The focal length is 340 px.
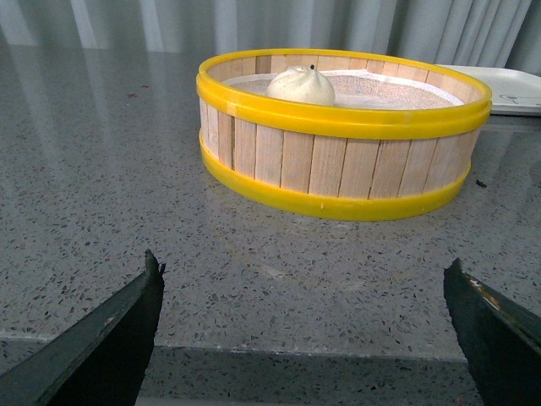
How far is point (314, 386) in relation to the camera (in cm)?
14.0

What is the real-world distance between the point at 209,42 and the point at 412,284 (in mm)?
717

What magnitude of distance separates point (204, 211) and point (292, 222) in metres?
0.055

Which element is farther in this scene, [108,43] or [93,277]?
[108,43]

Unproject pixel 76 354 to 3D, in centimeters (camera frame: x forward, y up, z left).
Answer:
(6.4, -2.8, 3.7)

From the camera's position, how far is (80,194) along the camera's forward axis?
0.735 ft

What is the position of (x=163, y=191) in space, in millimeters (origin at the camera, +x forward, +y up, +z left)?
(231, 11, 73)

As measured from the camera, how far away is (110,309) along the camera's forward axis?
7.7 cm

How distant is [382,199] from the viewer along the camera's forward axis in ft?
0.666

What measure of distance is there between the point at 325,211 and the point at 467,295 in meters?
0.121

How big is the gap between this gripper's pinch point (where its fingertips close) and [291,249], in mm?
83

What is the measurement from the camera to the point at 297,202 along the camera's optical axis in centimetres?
20.9

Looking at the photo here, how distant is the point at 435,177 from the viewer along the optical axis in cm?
20.7

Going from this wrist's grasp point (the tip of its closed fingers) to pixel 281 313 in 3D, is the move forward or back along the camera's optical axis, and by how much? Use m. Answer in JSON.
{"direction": "forward", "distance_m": 0.046}

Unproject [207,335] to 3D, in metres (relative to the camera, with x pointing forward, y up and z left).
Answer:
(0.137, -0.052, 0.026)

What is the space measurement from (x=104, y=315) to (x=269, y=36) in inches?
29.48

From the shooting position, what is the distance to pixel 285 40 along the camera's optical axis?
71.1cm

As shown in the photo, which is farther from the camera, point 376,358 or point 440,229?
point 440,229

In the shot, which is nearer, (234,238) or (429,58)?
(234,238)

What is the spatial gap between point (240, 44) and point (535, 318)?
2.431 ft

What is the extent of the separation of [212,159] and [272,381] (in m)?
0.153

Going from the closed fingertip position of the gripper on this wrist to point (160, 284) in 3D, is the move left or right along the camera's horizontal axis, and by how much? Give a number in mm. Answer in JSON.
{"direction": "left", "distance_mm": 41}

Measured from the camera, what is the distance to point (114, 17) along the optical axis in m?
0.697

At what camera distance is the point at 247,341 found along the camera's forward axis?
136mm

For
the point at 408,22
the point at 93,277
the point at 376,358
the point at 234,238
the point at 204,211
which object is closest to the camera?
the point at 376,358

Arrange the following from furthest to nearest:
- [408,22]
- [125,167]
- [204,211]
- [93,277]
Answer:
[408,22]
[125,167]
[204,211]
[93,277]

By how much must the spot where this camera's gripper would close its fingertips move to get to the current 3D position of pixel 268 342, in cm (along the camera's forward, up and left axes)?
(3.4, -3.3, 1.0)
